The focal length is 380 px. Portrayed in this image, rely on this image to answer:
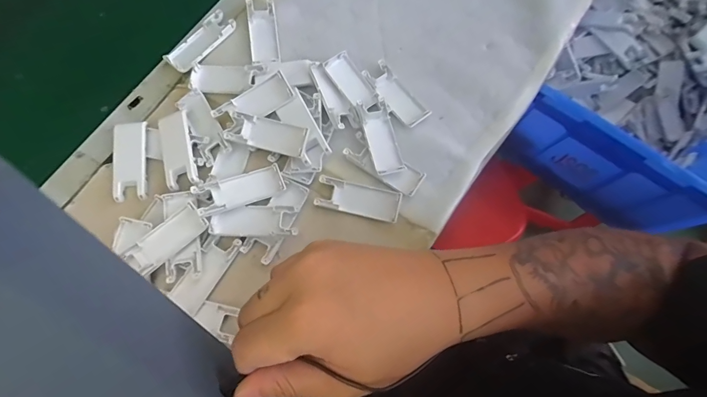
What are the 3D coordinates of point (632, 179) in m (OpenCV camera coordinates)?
(0.455, -0.031, 0.611)

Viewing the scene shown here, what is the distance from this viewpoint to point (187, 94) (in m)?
0.498

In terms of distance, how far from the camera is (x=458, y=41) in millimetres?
546

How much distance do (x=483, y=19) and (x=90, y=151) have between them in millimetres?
565

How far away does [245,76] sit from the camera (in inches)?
19.47

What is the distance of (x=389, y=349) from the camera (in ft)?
0.636

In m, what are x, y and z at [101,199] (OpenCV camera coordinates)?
(-0.316, 0.002, 0.470)

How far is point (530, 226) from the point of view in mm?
1130

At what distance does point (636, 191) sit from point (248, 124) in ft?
2.081

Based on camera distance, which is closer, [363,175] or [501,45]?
[363,175]

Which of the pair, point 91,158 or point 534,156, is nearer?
point 91,158

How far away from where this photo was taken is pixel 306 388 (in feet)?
0.676

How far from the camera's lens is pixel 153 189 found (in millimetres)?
477

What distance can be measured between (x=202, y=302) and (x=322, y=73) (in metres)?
0.325

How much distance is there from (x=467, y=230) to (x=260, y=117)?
41.5cm

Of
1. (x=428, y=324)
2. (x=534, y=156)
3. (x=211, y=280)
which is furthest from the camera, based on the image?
(x=534, y=156)

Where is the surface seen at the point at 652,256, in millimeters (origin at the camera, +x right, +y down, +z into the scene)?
(220, 43, 276)

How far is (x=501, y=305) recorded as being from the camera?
22.1cm

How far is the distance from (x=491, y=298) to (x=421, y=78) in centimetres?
37.8

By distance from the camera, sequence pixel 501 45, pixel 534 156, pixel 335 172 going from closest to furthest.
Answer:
1. pixel 335 172
2. pixel 501 45
3. pixel 534 156

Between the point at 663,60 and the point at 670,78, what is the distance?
3.8cm

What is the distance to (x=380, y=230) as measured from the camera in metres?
0.463
